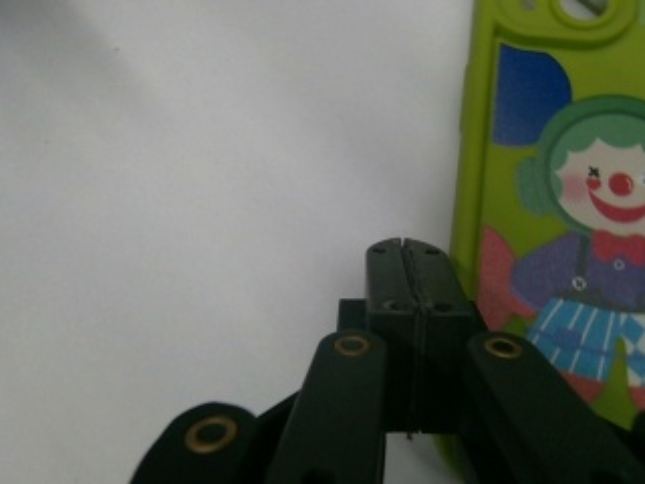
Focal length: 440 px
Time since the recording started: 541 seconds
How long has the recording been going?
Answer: 541 seconds
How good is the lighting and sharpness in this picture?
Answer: The picture is rather dim and slightly soft, but the main things are still easy to make out.
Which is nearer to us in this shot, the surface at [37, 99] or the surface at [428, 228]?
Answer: Between the surface at [37, 99] and the surface at [428, 228], the lens is nearest to the surface at [428, 228].
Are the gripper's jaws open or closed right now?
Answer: The gripper is closed, with its two jaws pressed together.
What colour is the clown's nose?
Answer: Red
